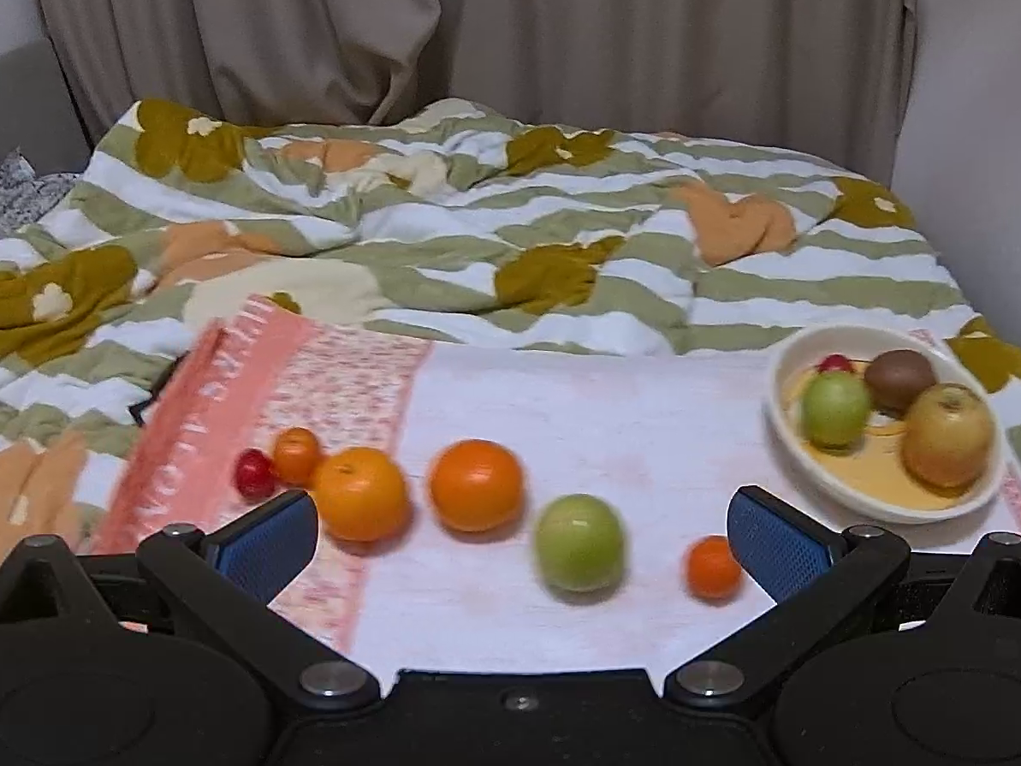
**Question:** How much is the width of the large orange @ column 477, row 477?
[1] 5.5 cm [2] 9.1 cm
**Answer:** 1

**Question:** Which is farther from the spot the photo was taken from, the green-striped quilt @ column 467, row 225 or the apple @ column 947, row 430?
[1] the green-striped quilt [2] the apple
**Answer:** 1

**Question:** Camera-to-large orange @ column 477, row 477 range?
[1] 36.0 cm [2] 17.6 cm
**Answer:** 1

